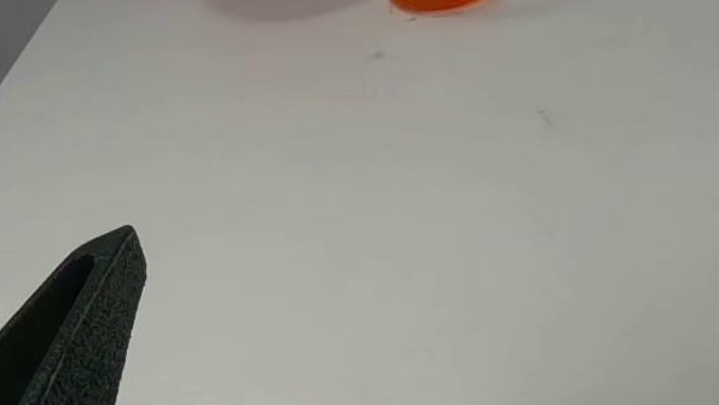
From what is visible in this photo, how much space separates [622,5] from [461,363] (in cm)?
24.7

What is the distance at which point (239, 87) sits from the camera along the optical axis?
438 millimetres

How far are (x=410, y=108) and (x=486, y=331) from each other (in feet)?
0.486

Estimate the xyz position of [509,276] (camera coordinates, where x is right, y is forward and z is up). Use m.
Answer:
(0.057, 0.291, -0.028)

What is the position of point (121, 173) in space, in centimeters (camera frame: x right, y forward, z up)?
(-11.8, 39.7, 1.4)

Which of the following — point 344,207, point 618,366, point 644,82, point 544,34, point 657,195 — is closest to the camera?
point 618,366

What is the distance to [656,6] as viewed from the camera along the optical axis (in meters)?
0.415

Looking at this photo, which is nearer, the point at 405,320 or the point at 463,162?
the point at 405,320

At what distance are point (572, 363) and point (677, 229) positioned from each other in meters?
0.075

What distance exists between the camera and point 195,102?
0.434 metres

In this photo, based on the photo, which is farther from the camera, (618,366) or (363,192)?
(363,192)

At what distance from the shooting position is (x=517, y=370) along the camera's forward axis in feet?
0.846

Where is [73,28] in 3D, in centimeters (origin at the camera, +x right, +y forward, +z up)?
(-18.9, 53.7, 11.4)

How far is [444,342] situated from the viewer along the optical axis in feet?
0.899

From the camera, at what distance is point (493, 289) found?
0.288 metres

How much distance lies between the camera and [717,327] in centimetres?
25.4

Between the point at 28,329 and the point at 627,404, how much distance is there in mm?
197

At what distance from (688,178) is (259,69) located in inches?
9.50

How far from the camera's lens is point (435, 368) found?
266 mm

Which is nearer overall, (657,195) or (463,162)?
(657,195)

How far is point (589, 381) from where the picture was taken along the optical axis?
249 millimetres

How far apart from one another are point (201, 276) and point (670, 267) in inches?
7.29

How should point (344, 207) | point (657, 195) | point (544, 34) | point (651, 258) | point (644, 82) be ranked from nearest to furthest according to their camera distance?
point (651, 258)
point (657, 195)
point (344, 207)
point (644, 82)
point (544, 34)
